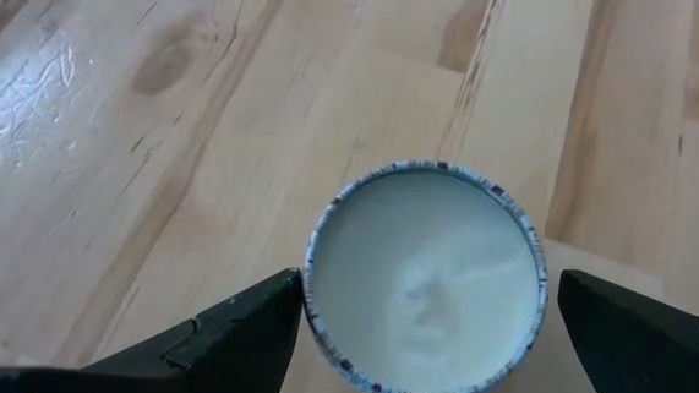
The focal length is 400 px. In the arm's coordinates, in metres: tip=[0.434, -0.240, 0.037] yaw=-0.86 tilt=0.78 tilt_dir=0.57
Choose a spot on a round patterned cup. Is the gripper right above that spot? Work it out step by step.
Round patterned cup: pixel (421, 282)
Where the gripper would land: (430, 293)
Offset right in the picture: about -0.004 m
Offset up in the picture: about 0.002 m
Picture right, in the arm's axes = (cos(yaw), sin(yaw)) = (cos(-0.86), sin(-0.86)) = (0.652, -0.758)
Picture up, in the arm's axes = (-sin(yaw), cos(yaw)) = (0.758, 0.652)
Move = offset right * picture right + offset up * picture up = -0.004 * (0.652, -0.758) + 0.002 * (0.758, 0.652) = (-0.001, 0.004) m
Goal = tip + move = (0.434, -0.240) + (-0.001, 0.004) = (0.433, -0.236) m
Length of the move = sqrt((-0.001)^2 + 0.004^2) = 0.004 m
Lined up (within 0.02 m)? 0.004 < 0.02, so yes
